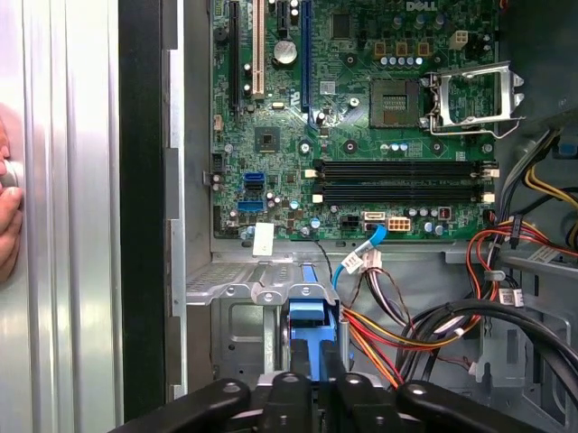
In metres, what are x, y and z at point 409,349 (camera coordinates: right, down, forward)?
(0.087, 0.092, 0.255)

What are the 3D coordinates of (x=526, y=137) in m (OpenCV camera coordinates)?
(0.208, -0.074, 0.310)

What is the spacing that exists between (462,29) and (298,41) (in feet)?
0.464

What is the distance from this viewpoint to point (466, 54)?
30.1cm

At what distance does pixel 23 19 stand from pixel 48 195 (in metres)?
0.163

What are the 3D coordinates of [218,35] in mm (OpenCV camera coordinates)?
(-60, -158, 301)

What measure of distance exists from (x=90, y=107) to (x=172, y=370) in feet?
0.902

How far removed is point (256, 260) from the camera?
31.6cm

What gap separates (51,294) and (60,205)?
85 millimetres

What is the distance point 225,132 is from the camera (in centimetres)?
30.7

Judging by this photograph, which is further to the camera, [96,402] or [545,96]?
[96,402]

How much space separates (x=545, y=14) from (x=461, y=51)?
6.0cm

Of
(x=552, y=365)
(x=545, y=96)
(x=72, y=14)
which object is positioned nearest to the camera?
(x=552, y=365)

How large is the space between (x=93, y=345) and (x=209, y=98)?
0.832 ft

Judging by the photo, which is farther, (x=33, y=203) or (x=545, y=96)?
(x=33, y=203)

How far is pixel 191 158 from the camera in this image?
0.824ft

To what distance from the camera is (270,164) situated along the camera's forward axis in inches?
12.11

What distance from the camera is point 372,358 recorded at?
0.256m

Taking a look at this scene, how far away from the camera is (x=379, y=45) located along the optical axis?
29.8 centimetres

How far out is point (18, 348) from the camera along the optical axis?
1.097ft

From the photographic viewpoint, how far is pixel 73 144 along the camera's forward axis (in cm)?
33.0

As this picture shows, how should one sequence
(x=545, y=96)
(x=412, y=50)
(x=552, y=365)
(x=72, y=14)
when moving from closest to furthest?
(x=552, y=365) → (x=545, y=96) → (x=412, y=50) → (x=72, y=14)

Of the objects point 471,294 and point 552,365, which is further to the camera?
point 471,294
